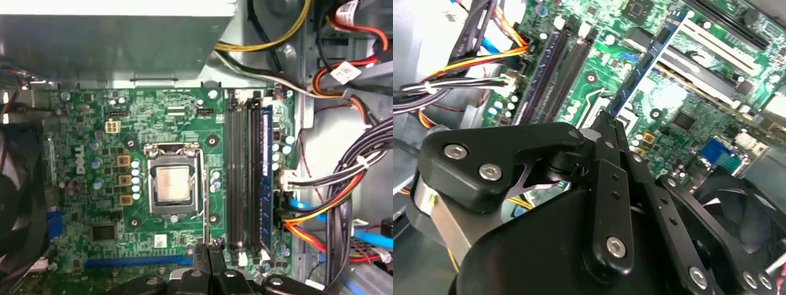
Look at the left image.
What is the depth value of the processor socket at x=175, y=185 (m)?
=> 0.244 m.
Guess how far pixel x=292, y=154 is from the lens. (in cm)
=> 25.9 cm.
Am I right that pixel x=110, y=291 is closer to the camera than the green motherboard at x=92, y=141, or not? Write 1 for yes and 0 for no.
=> 1
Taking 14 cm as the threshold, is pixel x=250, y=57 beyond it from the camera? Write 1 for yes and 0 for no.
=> 1
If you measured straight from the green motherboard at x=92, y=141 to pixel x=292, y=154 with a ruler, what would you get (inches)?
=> 7.5 in.
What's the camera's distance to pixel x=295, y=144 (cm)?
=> 26.8 cm.
